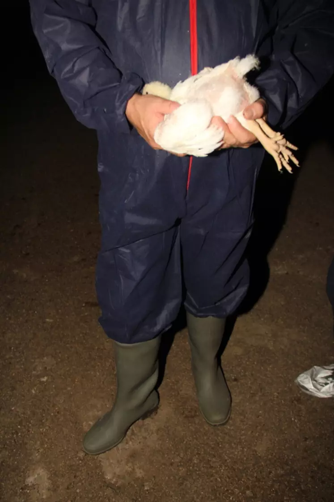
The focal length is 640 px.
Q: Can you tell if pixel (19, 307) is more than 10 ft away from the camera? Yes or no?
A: no
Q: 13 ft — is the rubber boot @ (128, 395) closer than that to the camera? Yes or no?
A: yes
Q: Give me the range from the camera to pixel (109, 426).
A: 5.6 ft
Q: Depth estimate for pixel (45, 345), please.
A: 6.6 ft
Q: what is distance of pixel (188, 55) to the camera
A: 3.9 ft
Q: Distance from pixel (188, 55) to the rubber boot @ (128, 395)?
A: 2.9 ft
